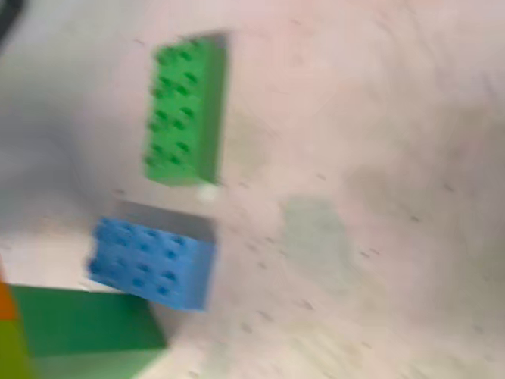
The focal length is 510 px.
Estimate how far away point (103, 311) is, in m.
0.247
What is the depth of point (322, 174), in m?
0.241
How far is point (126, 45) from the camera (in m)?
0.317
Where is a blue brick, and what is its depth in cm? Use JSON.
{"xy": [155, 264], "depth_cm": 25.3}
